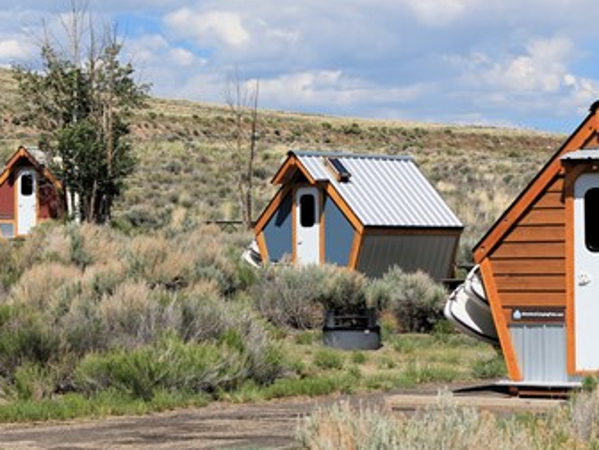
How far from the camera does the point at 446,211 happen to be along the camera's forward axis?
104 ft

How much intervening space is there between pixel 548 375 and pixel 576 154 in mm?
2656

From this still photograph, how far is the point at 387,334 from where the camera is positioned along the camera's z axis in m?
26.7

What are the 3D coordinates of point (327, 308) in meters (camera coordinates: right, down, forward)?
(0.49, 1.47, 27.15)

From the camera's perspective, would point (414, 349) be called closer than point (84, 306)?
No

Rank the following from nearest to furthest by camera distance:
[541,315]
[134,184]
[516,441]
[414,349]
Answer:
1. [516,441]
2. [541,315]
3. [414,349]
4. [134,184]

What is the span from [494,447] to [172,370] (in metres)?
11.1

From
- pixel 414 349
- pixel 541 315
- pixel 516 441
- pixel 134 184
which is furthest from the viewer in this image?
pixel 134 184

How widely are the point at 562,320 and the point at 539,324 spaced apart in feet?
1.00

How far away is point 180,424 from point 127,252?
1043 centimetres

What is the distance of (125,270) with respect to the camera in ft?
80.5

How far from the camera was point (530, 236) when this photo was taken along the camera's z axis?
59.3ft

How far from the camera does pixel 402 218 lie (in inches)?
1207

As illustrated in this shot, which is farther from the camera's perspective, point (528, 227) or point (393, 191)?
point (393, 191)

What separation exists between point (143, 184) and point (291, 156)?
36.9 meters

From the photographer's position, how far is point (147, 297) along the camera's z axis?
2109cm

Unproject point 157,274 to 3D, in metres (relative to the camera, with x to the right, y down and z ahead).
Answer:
(-2.36, 0.82, 25.51)

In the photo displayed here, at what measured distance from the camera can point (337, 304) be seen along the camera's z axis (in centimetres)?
2726

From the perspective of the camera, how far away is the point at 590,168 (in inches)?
694

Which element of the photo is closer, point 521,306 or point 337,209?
point 521,306

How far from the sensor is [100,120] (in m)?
43.8

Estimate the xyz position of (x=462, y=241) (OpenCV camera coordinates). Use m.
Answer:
(4.01, 0.42, 37.50)

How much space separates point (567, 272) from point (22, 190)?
33.3m
